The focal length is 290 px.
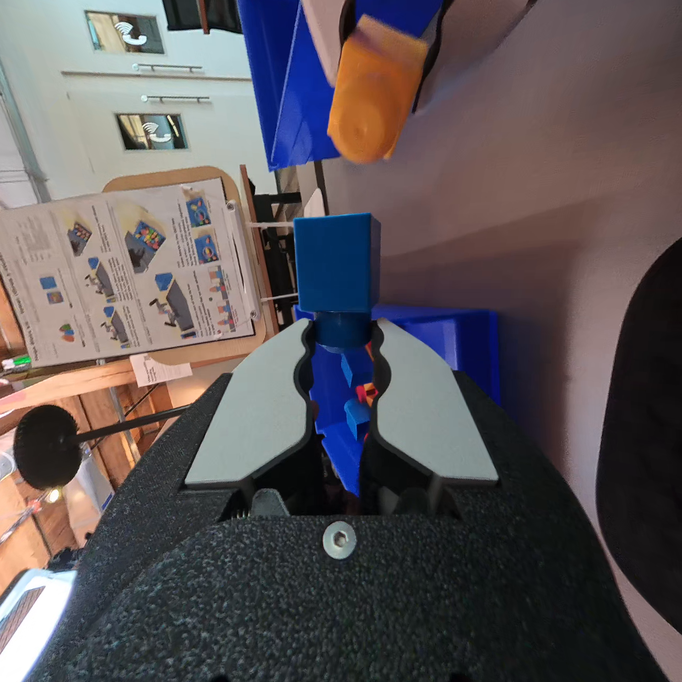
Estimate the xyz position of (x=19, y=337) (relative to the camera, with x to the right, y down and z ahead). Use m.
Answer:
(-3.615, -0.034, 3.219)

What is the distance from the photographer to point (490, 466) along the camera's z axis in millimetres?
65

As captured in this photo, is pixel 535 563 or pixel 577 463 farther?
pixel 577 463

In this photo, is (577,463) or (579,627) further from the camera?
(577,463)

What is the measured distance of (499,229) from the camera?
190 millimetres

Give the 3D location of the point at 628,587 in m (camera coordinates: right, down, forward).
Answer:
(0.160, 0.137, 0.160)

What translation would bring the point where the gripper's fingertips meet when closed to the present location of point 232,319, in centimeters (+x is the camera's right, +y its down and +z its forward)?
(-20.9, -3.3, 40.8)

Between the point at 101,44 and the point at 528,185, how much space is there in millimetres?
5841

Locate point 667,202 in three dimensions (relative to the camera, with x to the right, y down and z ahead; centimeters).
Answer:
(13.0, -5.5, 11.4)

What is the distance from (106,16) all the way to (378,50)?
597.5 centimetres

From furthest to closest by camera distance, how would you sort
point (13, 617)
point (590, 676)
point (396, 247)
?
point (13, 617)
point (396, 247)
point (590, 676)

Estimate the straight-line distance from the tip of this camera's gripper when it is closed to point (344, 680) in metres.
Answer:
0.120

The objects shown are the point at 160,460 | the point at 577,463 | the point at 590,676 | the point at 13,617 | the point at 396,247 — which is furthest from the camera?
the point at 13,617

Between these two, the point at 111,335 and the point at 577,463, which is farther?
the point at 111,335

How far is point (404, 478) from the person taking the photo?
68 mm

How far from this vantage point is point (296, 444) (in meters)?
0.071

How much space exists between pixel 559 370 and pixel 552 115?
137 mm

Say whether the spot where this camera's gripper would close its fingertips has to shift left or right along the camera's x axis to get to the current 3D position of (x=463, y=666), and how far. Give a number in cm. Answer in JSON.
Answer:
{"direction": "right", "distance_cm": 1.6}

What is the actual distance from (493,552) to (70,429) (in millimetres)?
2057

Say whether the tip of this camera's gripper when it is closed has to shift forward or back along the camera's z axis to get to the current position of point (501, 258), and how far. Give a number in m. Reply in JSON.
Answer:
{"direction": "forward", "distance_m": 0.048}

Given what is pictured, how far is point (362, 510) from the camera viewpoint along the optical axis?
240 mm

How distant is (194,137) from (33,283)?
4680mm

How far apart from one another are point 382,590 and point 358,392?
0.397m

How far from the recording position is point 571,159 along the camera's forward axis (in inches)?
5.60

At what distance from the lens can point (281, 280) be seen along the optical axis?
1847 mm

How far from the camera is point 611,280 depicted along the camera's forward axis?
137 millimetres

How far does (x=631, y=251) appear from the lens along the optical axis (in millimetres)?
128
